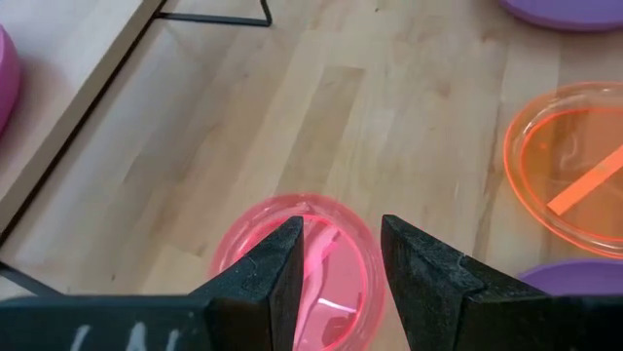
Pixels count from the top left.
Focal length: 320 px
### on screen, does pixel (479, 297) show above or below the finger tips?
Below

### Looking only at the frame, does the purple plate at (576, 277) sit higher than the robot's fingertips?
No

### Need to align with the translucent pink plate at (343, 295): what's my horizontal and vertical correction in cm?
Right by 1.4 cm / down by 12.6 cm

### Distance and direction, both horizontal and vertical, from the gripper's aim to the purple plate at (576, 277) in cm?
Right by 17.6 cm / down by 8.5 cm

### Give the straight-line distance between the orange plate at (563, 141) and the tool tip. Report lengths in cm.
27.3 cm

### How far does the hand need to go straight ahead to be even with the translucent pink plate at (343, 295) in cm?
11.8 cm

